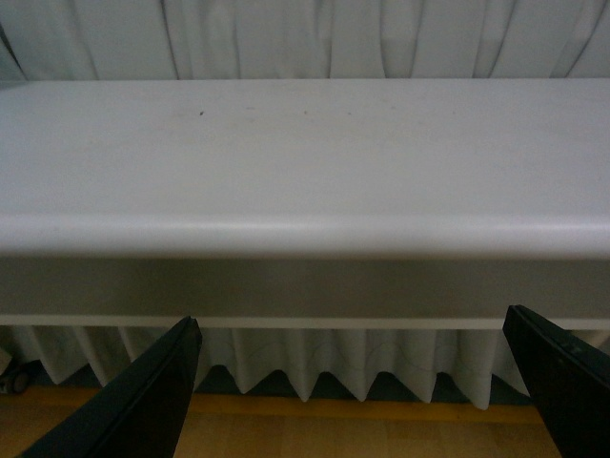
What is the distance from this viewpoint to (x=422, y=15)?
20.29 inches

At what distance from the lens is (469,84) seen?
1.666 ft

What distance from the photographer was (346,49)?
0.515m

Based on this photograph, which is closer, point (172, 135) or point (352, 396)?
point (172, 135)

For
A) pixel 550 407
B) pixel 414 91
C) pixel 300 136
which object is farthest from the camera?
pixel 414 91

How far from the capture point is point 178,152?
36.4 centimetres

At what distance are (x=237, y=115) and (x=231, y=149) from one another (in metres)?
0.094

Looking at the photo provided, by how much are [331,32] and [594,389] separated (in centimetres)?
54.4

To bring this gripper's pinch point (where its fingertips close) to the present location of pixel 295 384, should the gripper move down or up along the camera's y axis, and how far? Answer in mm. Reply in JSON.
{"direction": "down", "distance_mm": 328}

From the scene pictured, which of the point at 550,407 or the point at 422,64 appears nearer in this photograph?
the point at 550,407

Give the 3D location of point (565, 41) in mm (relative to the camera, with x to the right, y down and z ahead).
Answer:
(358, -264, 518)

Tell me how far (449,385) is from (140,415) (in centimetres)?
96.5

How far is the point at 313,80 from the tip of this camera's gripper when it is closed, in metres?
0.479

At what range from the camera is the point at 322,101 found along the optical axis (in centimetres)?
46.0

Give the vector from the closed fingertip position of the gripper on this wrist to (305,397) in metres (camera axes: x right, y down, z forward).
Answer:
(-0.008, 0.350, 0.761)

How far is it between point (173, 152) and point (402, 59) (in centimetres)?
36.2

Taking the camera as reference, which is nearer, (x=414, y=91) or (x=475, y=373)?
(x=414, y=91)

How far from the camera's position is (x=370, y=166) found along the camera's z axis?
33.1cm

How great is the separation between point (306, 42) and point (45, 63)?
37.9cm

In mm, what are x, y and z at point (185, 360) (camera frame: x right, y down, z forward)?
(-28, 30, 90)

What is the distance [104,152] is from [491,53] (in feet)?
1.661

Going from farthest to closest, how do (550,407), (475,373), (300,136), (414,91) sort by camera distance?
(475,373), (414,91), (300,136), (550,407)

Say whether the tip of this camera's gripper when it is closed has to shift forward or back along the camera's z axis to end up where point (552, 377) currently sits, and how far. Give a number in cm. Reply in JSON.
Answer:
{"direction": "back", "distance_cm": 1.8}

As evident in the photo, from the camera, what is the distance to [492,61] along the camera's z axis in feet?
1.722

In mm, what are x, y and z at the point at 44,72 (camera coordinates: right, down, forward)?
(-384, -236, 553)

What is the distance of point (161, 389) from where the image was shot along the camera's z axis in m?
0.078

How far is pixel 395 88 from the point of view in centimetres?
49.1
